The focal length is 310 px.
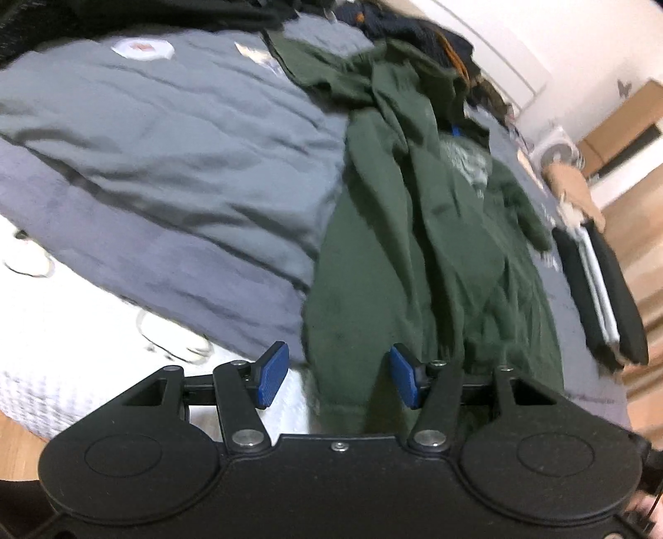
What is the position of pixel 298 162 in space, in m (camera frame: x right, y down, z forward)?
(-0.035, -0.090, 0.240)

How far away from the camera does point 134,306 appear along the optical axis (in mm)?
143

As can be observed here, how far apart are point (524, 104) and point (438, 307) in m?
2.05

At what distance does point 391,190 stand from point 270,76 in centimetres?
19.8

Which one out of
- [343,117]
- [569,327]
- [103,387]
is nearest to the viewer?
[103,387]

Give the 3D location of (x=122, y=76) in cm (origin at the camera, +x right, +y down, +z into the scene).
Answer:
(-18.7, -16.8, 17.2)

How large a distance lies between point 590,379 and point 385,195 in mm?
541

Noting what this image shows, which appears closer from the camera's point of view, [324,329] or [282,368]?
[282,368]

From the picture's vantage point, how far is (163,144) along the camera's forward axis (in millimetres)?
174

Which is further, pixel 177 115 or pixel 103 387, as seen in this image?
pixel 177 115

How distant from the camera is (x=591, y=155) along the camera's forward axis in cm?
144.0

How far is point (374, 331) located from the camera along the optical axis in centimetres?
17.3

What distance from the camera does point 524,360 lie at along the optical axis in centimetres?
19.9

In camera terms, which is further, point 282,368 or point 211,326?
point 211,326

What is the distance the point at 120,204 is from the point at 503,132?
1.40 metres

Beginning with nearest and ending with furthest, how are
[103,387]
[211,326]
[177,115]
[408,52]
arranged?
[103,387], [211,326], [177,115], [408,52]

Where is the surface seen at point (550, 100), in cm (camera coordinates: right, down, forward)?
(142.1, -116.6, 147.6)

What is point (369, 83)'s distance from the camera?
0.34 m

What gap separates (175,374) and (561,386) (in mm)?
430

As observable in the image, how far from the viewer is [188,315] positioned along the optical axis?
0.16 m

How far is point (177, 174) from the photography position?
172mm

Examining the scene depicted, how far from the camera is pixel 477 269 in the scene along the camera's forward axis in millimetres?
231

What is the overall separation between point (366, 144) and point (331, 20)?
0.67 meters
